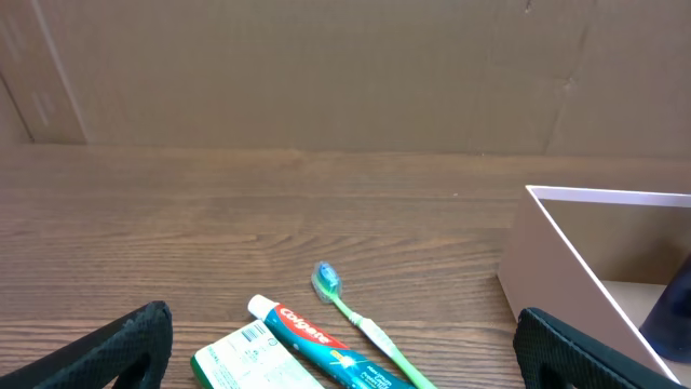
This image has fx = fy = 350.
To grasp the green toothbrush, the jaws have to slide left.
Along where the gripper points, the separation between its tips and the green toothbrush is 7.3 inches.
Relative to the jaws, the side-to-side position of the box at (598, 247) is 9.5 inches right.
In this image, the depth of the box at (598, 247) is roughly 13.1 inches.
